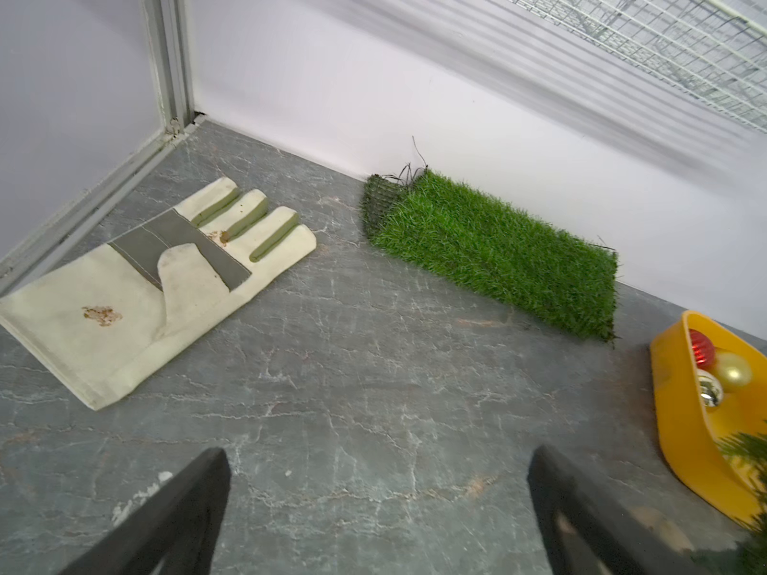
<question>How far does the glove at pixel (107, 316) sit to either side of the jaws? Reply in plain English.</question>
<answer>Maybe 22.5 centimeters to the left.</answer>
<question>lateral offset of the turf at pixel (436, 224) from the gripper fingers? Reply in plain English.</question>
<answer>Something like 8.2 centimeters to the right.</answer>
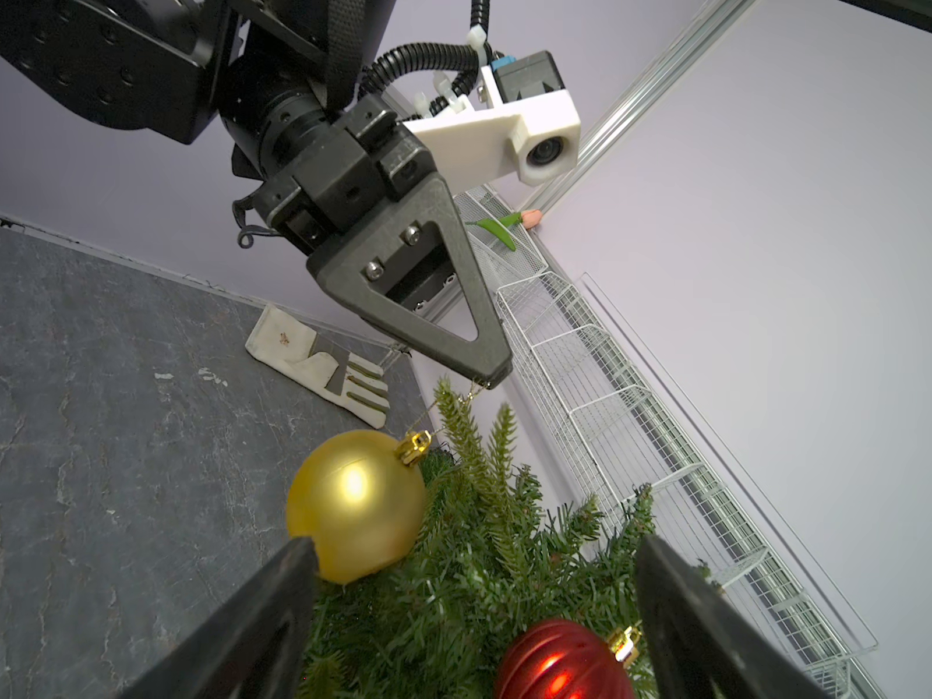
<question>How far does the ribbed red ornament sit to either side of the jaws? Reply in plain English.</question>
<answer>Maybe 3.3 centimeters to the right.</answer>
